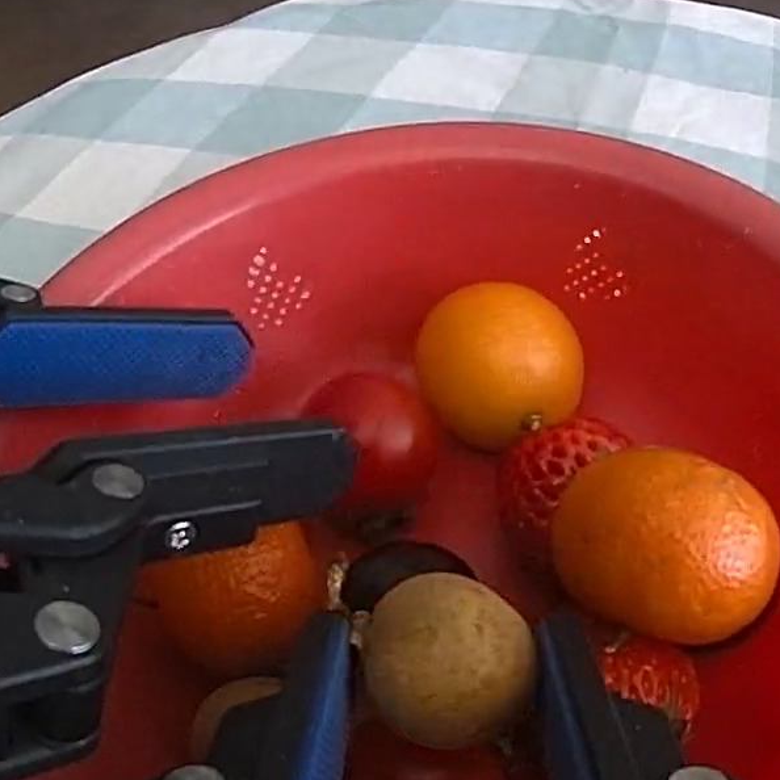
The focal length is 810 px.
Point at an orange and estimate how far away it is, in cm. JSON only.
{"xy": [667, 544], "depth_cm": 11.9}
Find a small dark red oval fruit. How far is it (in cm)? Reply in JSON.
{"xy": [382, 414], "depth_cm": 16.8}
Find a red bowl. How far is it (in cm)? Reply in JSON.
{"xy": [733, 331], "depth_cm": 17.2}
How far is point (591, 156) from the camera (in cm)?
18.4
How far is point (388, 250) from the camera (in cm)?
19.8
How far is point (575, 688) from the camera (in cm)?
9.8
